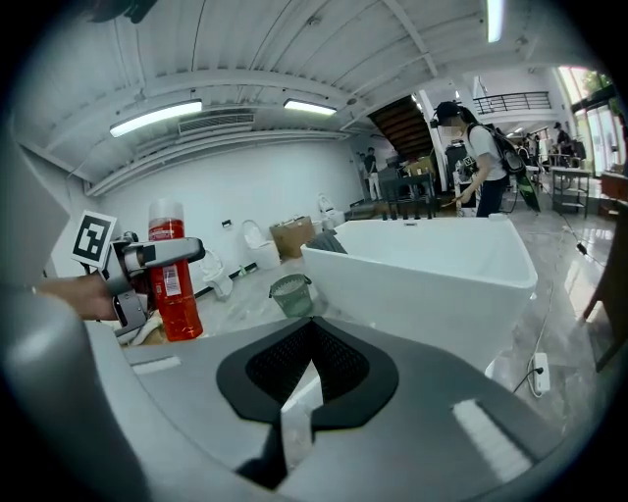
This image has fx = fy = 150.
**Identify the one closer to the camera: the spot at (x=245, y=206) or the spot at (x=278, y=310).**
spot at (x=278, y=310)

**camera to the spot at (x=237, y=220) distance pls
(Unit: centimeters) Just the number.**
271

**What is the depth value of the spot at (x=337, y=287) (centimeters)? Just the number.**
108

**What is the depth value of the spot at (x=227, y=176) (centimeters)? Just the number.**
252

